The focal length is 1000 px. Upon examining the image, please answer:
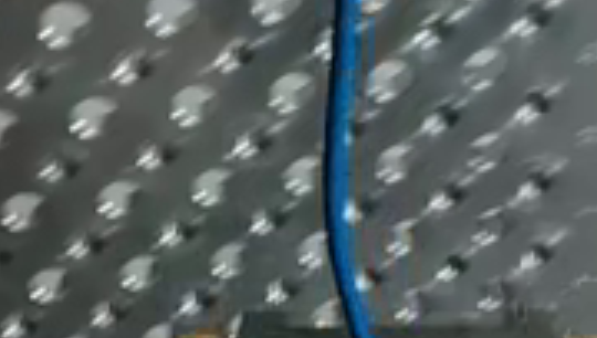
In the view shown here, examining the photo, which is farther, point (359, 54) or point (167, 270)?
point (167, 270)

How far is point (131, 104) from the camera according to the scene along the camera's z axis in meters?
0.205

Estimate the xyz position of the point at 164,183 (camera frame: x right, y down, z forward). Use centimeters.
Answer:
(-2.8, 0.3, 21.5)

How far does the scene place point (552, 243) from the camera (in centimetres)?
22.7

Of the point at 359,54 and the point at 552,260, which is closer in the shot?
the point at 359,54

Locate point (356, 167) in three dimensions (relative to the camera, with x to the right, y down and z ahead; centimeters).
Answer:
(1.2, 0.0, 21.5)

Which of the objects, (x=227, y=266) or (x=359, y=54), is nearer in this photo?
(x=359, y=54)

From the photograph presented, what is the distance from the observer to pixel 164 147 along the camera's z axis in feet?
0.692

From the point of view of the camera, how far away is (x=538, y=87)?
0.206 m

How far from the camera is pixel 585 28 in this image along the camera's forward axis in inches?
7.85

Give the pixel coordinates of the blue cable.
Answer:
(346, 87)

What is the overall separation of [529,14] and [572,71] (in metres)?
0.016

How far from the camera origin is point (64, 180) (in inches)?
8.43

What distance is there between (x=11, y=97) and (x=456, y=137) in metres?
0.090

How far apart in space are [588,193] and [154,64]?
0.323 feet

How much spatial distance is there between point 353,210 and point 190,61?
49 mm

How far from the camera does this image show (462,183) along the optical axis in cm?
21.7

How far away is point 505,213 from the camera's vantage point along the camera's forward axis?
0.222 metres
